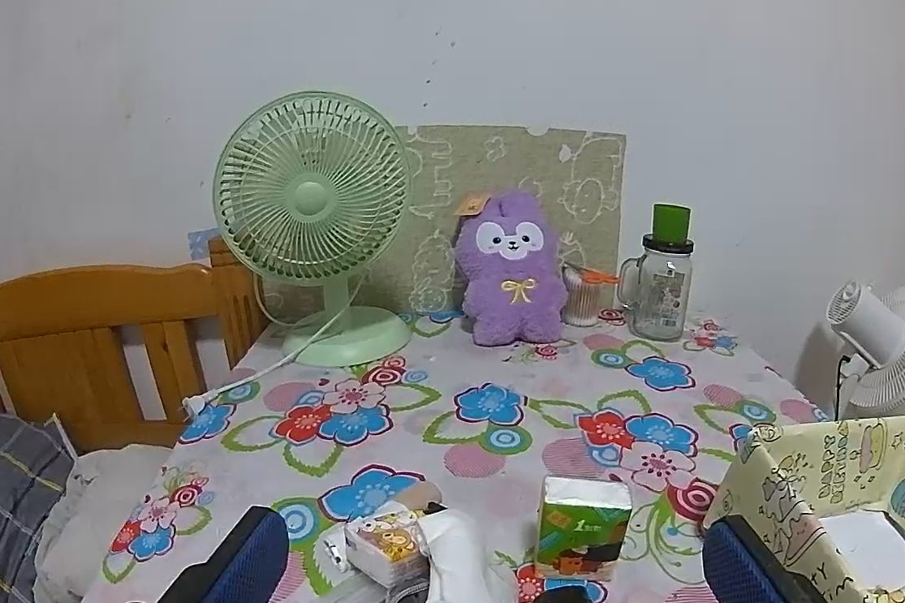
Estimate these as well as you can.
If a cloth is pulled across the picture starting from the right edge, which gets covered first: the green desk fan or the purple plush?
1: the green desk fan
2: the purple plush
2
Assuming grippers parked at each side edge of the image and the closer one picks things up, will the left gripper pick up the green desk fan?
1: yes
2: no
1
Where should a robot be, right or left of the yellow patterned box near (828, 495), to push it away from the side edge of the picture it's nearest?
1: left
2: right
2
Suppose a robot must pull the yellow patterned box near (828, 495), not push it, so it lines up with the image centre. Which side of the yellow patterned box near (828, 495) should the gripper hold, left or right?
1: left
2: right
1
